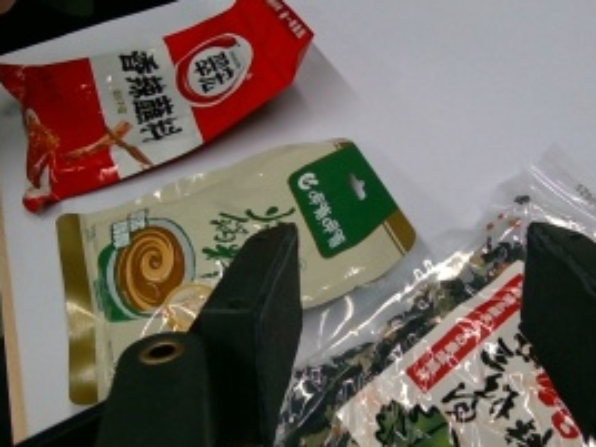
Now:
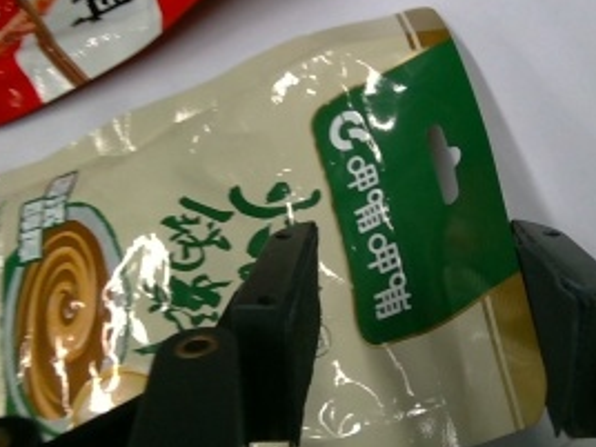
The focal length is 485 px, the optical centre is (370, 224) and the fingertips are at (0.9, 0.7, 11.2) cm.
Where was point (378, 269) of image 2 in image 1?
[328, 231]
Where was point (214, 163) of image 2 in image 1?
[235, 200]
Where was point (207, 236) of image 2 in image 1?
[236, 228]
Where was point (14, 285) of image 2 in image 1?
[112, 258]
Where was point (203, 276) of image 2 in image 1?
[235, 245]
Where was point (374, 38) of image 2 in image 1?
[318, 147]
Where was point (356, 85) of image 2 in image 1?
[311, 163]
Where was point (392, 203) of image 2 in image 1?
[332, 205]
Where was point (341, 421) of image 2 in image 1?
[317, 290]
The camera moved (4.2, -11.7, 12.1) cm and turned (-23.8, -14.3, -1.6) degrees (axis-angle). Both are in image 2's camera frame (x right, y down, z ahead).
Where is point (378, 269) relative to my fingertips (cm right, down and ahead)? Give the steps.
Same point in image 1: (328, 231)
Lens distortion: small
Corrected for the turn = (328, 231) rotated by (23.8, 14.3, 1.6) degrees = (456, 17)
Disparity in y = 17 - 269 = -252 px
Pixels from centre = 17 - 224 = -207 px
Depth = (focal length * move down - pixels from centre * move ahead) / disparity = (485 * (-11.7) - (-207) * 12.1) / (-252) = (-5674.5 - (-2504.7)) / (-252) = -3169.8 / (-252) = 12.6 cm
Right of the camera = (x - centre x) * depth / focal length = (378 - 370) * 12.6 / 485 = 0.2 cm
Down from the camera = (y - centre y) * depth / focal length = (269 - 224) * 12.6 / 485 = 1.2 cm
From the fingertips = (right, down, depth) - fingertips = (0.2, 1.2, 12.6) - (0.9, 0.7, 11.2) = (-0.7, 0.5, 1.4) cm
If I closed now, would that point be between the fingertips? maybe
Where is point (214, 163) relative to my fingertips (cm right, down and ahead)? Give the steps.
Same point in image 1: (235, 200)
Lens distortion: small
Corrected for the turn = (235, 200) rotated by (23.8, 14.3, 1.6) degrees = (357, -17)
Disparity in y = -17 - 163 = -180 px
Pixels from centre = -17 - 224 = -241 px
Depth = (focal length * move down - pixels from centre * move ahead) / disparity = (485 * (-11.7) - (-241) * 12.1) / (-180) = (-5674.5 - (-2916.1)) / (-180) = -2758.4 / (-180) = 15.3 cm
Right of the camera = (x - centre x) * depth / focal length = (214 - 370) * 15.3 / 485 = -4.9 cm
Down from the camera = (y - centre y) * depth / focal length = (163 - 224) * 15.3 / 485 = -1.9 cm
From the fingertips = (right, down, depth) - fingertips = (-4.9, -1.9, 15.3) - (0.9, 0.7, 11.2) = (-5.8, -2.6, 4.1) cm
If I closed now, would that point be between the fingertips? no
